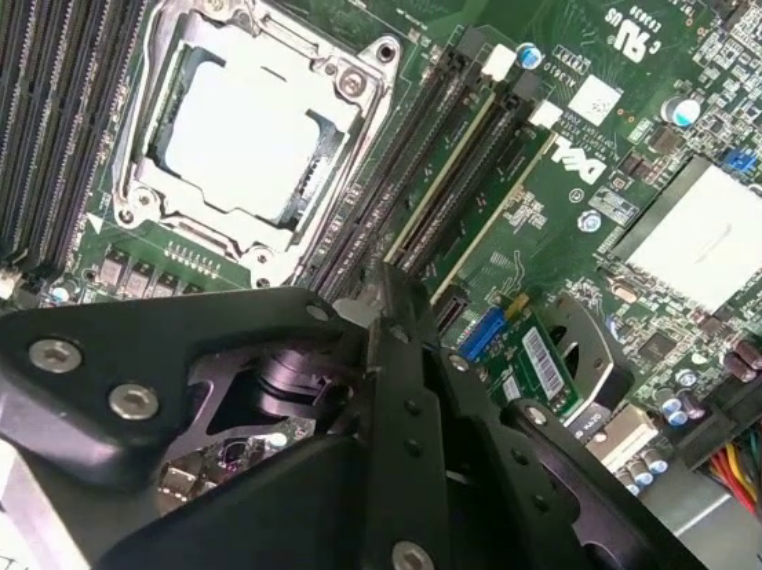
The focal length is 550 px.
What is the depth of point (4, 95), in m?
0.18
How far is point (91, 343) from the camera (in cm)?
7.9
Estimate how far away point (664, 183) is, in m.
0.19
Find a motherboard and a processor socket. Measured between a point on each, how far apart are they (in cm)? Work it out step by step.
Motherboard: pixel (575, 164), depth ≈ 18.8 cm
Processor socket: pixel (263, 116), depth ≈ 17.6 cm
Offset in the image plane ≈ 10.6 cm
Depth offset = 18.8 - 17.6 = 1.2 cm
Straight-line distance = sqrt(offset in the image plane^2 + depth offset^2) = sqrt(10.6^2 + 1.2^2) = 10.7 cm
